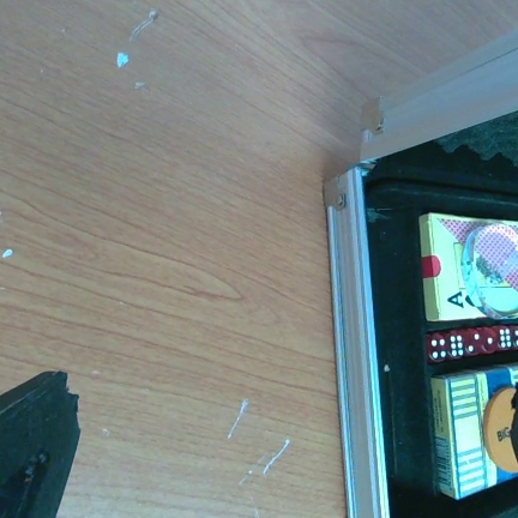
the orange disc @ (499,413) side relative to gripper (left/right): right
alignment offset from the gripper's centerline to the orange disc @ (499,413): 12.3 cm right, then 14.4 cm down
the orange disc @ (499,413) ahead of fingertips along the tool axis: 13.8 cm
